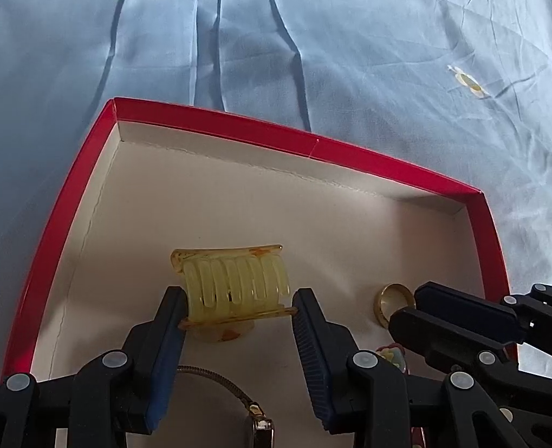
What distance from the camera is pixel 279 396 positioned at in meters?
0.12

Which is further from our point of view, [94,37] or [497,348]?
[94,37]

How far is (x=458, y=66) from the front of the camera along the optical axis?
28.6 centimetres

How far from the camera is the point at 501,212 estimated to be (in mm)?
203

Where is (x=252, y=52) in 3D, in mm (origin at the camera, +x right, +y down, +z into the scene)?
(-14, -122, 216)

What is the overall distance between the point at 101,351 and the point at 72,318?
0.02 m

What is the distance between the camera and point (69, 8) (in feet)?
0.63

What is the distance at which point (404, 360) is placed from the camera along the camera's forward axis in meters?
0.14

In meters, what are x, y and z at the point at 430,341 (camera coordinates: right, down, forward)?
(0.065, 0.048, 0.121)

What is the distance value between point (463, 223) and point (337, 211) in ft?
0.28

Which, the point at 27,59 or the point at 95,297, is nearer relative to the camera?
the point at 95,297

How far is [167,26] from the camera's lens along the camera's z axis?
8.58 inches

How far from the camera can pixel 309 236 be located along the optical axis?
0.510ft

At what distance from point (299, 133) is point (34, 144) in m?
0.15

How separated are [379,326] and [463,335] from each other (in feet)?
0.14

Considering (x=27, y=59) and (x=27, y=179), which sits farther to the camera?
(x=27, y=59)

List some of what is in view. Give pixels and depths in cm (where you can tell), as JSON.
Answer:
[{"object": "ring", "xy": [391, 294]}, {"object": "red box", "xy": [59, 213], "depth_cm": 10.2}]

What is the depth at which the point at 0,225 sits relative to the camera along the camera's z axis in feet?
0.39
